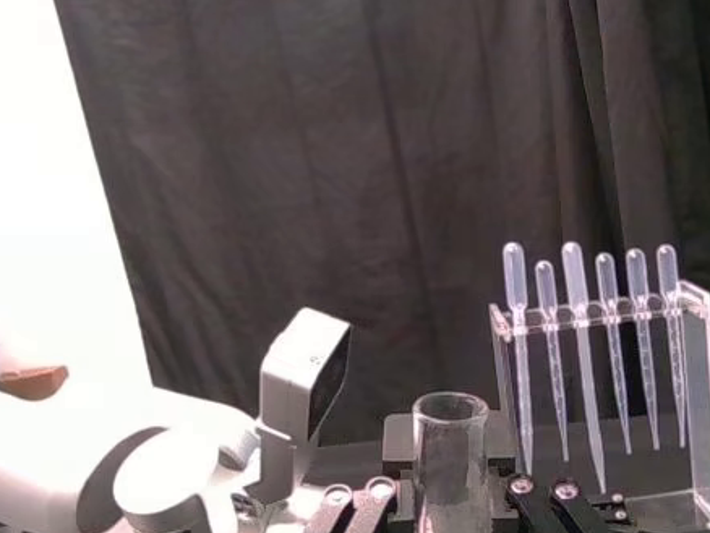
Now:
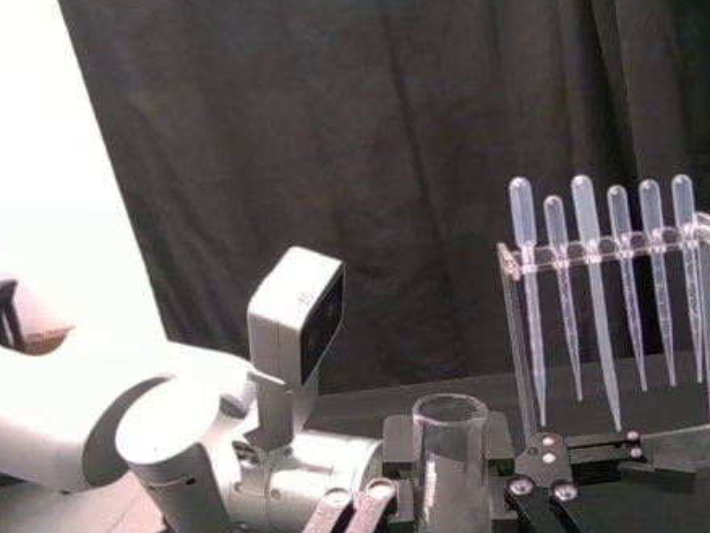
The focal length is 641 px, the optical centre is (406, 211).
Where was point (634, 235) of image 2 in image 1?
[621, 301]
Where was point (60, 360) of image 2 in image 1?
[57, 407]
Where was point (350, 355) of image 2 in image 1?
[335, 406]
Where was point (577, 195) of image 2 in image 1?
[567, 261]
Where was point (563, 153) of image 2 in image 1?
[551, 211]
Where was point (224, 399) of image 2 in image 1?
[222, 451]
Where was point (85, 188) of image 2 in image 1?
[74, 226]
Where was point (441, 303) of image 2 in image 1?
[428, 356]
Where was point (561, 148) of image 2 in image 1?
[549, 206]
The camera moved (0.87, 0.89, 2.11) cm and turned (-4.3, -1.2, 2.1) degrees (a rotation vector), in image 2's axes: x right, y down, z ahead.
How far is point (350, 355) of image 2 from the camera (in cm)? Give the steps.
Same point in image 1: (335, 406)
Lens distortion: small
Corrected for the turn = (335, 406) rotated by (4.3, 1.2, -2.1) degrees = (356, 356)
Shift in x = 356 - 350 = 6 px, too small to triangulate
Depth ≈ 131.3 cm
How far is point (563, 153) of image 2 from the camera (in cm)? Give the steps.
Same point in image 1: (551, 211)
Lens distortion: small
Corrected for the turn = (551, 211) rotated by (4.3, 1.2, -2.1) degrees = (565, 157)
Shift in y = 157 - 153 = 4 px, too small to triangulate
Depth ≈ 102.8 cm
